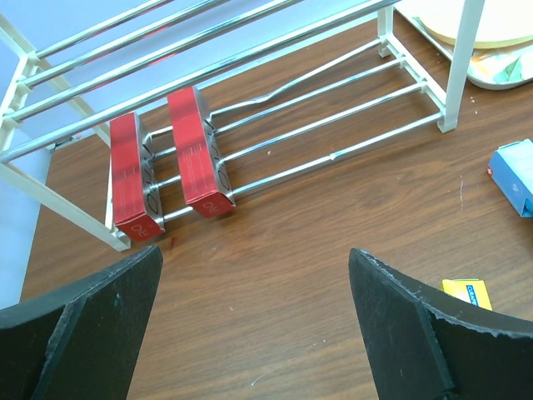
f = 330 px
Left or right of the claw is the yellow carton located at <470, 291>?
right
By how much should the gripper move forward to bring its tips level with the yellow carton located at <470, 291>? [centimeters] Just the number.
3.8
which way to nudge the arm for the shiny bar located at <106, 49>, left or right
left
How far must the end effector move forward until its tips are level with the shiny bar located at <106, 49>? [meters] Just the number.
0.265
